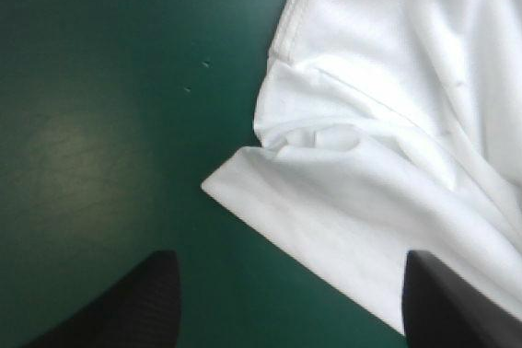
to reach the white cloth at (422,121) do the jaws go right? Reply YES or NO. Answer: YES.
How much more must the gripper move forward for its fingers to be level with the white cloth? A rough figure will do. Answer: Roughly 10 cm.
